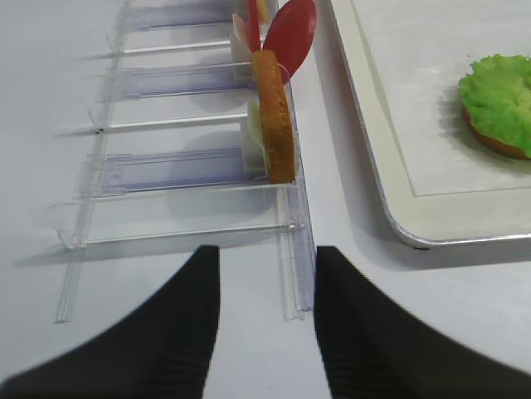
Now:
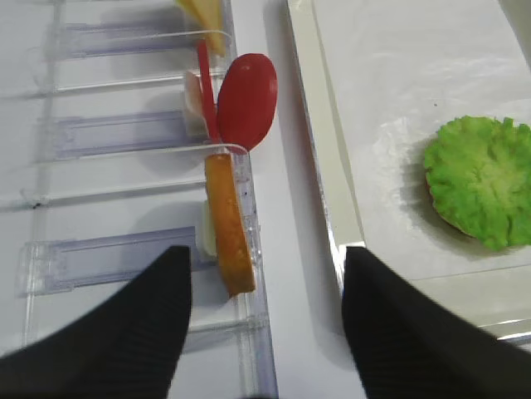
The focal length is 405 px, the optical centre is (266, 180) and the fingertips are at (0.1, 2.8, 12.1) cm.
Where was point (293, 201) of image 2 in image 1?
[332, 131]
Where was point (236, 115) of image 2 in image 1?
[279, 47]
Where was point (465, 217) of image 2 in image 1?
[504, 131]
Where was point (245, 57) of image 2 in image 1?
[288, 4]
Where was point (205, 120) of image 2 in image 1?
[251, 51]
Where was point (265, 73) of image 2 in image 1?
[307, 8]
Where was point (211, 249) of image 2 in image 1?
[258, 139]
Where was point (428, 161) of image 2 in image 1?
[463, 90]
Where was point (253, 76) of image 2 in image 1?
[295, 13]
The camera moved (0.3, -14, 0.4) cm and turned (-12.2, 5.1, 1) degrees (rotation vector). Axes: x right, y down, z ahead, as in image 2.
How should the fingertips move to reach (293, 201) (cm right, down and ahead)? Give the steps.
Same point in image 1: (332, 131)
Lens distortion: small
With the camera's turn undone = (332, 131) rotated by (12.2, -5.1, -1) degrees = (296, 40)
Shift in y = 40 - 201 = -161 px
Pixels from centre = 40 - 180 = -140 px
Depth = (focal length × move down - pixels from centre × move ahead) / shift = (405 × (-14) - (-140) × 0.4) / (-161) = (-5670 - (-56)) / (-161) = -5614 / (-161) = 34.9 cm
Right of the camera = (x - centre x) × depth / focal length = (293 - 266) × 34.9 / 405 = 2.3 cm
Down from the camera = (y - centre y) × depth / focal length = (201 - 180) × 34.9 / 405 = 1.8 cm
Offset = (right, down, depth) - fingertips = (2.3, 1.8, 34.9) - (0.1, 2.8, 12.1) = (2.2, -1.0, 22.8) cm
Between the fingers? no
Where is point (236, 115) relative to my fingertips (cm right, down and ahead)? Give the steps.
Same point in image 1: (279, 47)
Lens distortion: small
With the camera's turn undone = (279, 47) rotated by (12.2, -5.1, -1) degrees = (239, -58)
Shift in y = -58 - 115 = -173 px
Pixels from centre = -58 - 180 = -238 px
Depth = (focal length × move down - pixels from centre × move ahead) / shift = (405 × (-14) - (-238) × 0.4) / (-173) = (-5670 - (-95.2)) / (-173) = -5574.8 / (-173) = 32.2 cm
Right of the camera = (x - centre x) × depth / focal length = (236 - 266) × 32.2 / 405 = -2.4 cm
Down from the camera = (y - centre y) × depth / focal length = (115 - 180) × 32.2 / 405 = -5.2 cm
Offset = (right, down, depth) - fingertips = (-2.4, -5.2, 32.2) - (0.1, 2.8, 12.1) = (-2.5, -8.0, 20.1) cm
Between the fingers? no
